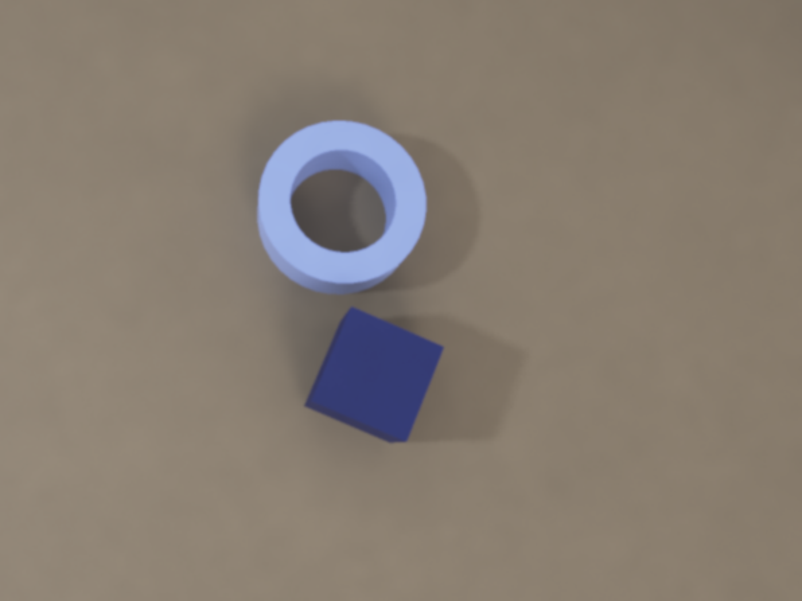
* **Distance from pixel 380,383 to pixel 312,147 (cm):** 7
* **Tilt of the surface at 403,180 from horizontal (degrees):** 0
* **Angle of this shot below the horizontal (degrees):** 76
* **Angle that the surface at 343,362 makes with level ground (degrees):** 0
